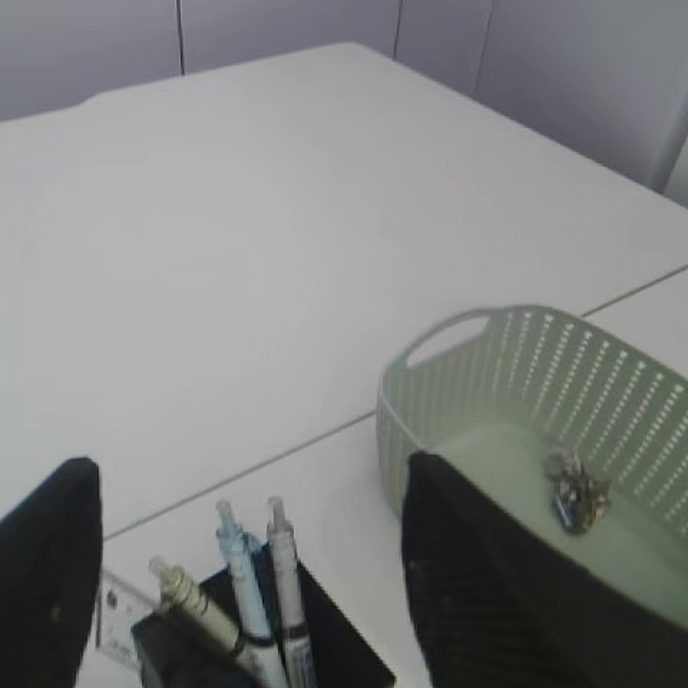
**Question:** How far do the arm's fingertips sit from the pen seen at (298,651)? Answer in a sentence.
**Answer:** Measured at the fingertips, my distance to the pen seen at (298,651) is 17.8 cm.

